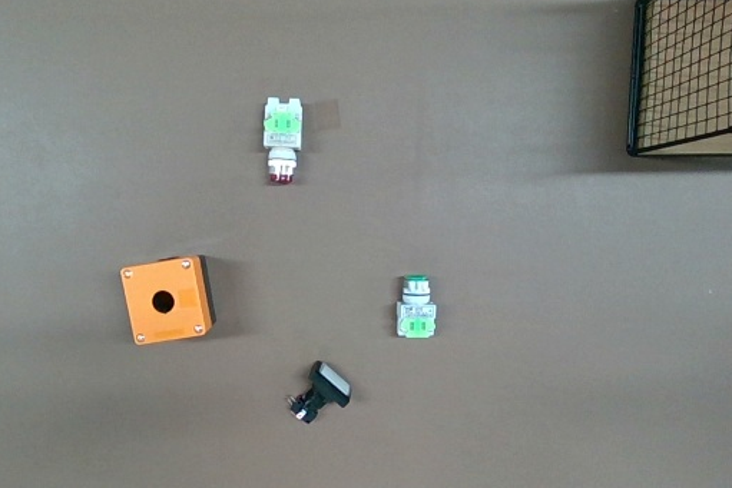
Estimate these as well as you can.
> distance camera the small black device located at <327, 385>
Its depth is about 58.1cm.
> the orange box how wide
It measures about 8.1cm.
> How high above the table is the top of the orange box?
It reaches 6.3cm.
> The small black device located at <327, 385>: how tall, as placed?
It stands 3.0cm high.
